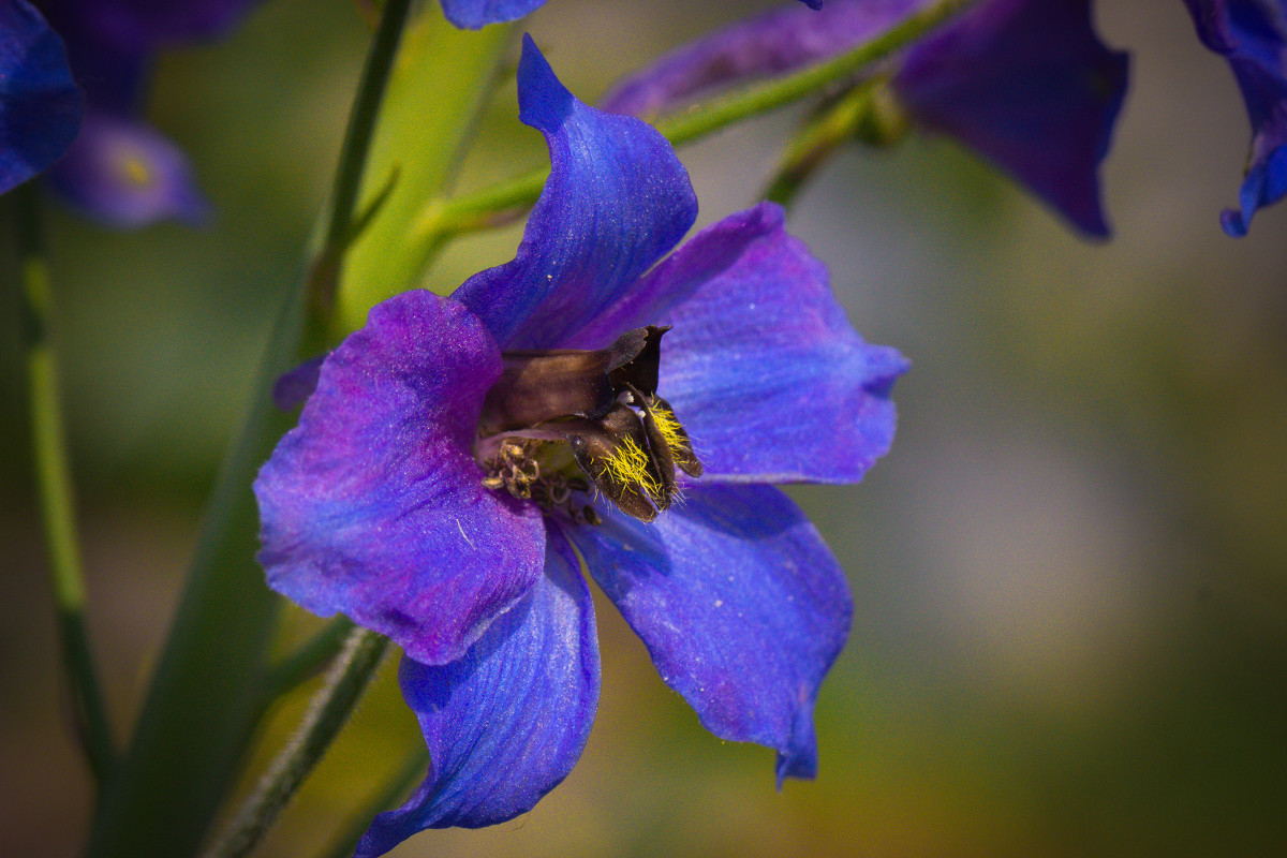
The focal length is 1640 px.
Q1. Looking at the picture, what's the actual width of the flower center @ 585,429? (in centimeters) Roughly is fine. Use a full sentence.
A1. The span of the flower center @ 585,429 from edge to edge is 1 cm.

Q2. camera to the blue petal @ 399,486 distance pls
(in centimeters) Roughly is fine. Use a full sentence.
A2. The depth of the blue petal @ 399,486 is 8 cm.

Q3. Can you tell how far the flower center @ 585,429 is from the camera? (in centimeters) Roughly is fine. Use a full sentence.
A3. The camera is separated from the flower center @ 585,429 by 10 cm.

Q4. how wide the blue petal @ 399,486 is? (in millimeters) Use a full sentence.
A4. The true width of the blue petal @ 399,486 is 14 mm.

